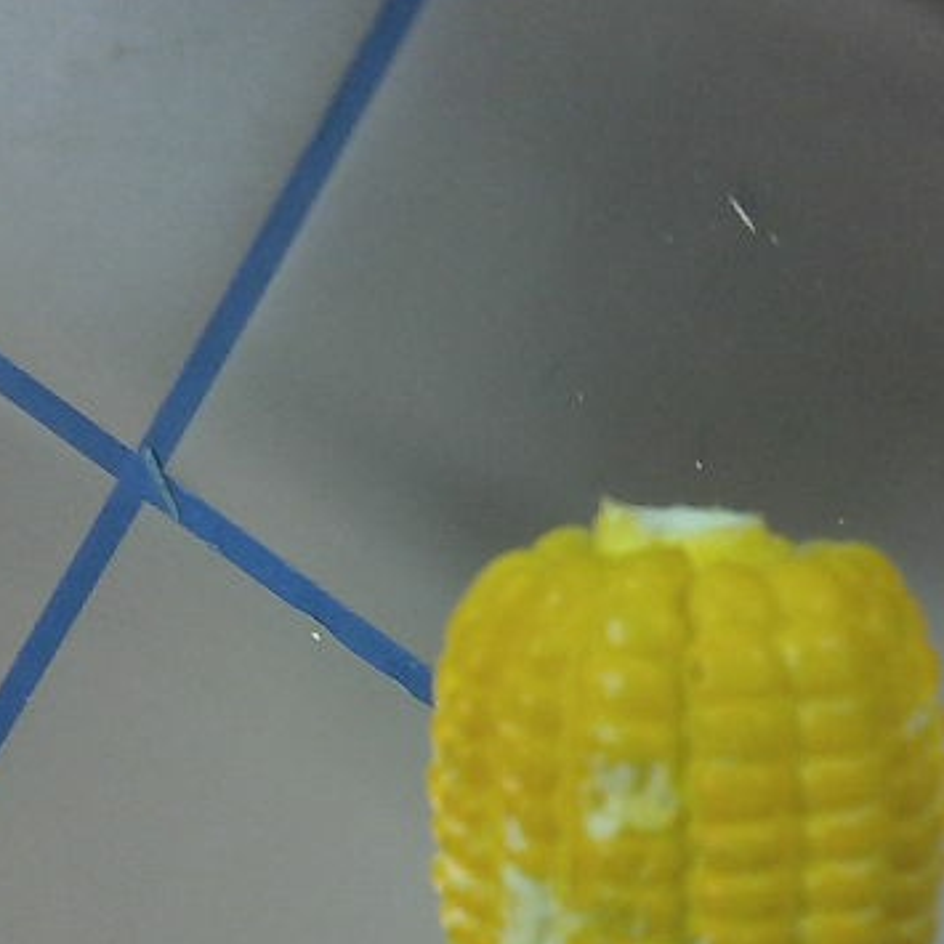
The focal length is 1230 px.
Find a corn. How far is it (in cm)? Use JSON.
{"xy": [692, 809], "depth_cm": 10.6}
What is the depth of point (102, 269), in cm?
35.9
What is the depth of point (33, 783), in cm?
39.2
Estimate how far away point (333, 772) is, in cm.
37.4
